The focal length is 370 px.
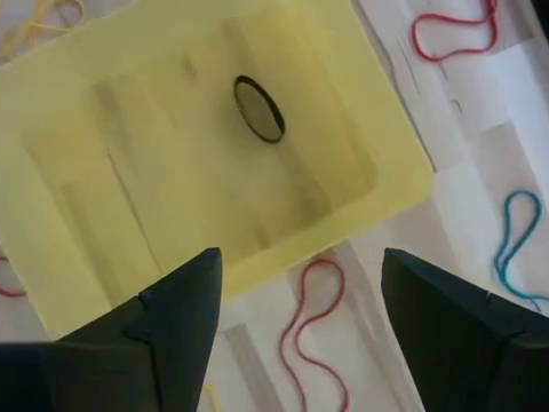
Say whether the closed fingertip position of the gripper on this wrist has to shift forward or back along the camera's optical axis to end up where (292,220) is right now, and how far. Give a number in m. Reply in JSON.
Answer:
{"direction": "forward", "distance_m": 0.181}

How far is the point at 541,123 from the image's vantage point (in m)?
0.30

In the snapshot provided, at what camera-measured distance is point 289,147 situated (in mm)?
289

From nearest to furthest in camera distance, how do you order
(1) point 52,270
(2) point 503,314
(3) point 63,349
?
(3) point 63,349 → (2) point 503,314 → (1) point 52,270

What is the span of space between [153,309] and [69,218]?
0.25 m

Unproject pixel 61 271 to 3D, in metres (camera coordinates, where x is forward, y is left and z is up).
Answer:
(0.282, 0.163, -0.050)

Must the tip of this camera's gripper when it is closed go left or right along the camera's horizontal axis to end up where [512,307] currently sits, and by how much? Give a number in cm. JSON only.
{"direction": "right", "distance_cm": 3.4}

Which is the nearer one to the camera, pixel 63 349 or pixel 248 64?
pixel 63 349

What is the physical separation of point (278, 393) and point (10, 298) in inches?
8.62

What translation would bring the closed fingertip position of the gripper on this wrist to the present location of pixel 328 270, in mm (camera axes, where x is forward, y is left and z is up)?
(185, -32, -33)

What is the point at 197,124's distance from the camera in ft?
0.94

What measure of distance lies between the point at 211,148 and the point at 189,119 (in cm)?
2.7

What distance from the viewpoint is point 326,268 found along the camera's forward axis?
0.29 m

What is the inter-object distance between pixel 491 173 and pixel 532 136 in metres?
0.05

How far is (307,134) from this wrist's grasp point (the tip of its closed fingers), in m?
0.20

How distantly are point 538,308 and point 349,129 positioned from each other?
214 millimetres

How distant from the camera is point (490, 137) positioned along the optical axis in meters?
0.30

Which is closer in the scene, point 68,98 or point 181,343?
point 181,343

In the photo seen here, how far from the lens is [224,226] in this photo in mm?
288

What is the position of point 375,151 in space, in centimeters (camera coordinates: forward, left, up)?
(29.3, -8.0, 4.3)

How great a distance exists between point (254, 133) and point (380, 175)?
10.4 centimetres

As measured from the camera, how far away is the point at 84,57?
262 millimetres

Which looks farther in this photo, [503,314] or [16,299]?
[16,299]

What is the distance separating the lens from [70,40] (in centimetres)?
23.5

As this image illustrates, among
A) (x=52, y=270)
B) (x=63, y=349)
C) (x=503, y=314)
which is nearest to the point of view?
(x=63, y=349)

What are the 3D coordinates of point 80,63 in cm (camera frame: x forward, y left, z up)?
(26.4, 13.9, 10.2)

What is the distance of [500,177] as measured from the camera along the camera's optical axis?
0.30 metres
